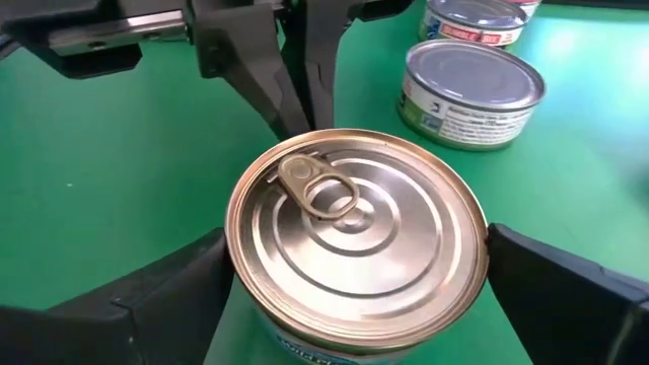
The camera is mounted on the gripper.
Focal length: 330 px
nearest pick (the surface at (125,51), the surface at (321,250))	the surface at (321,250)
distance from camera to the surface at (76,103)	8.1 in
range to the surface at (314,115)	5.2 in
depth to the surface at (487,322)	5.0 in
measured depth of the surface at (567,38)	12.3 in
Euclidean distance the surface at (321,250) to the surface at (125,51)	4.8 in
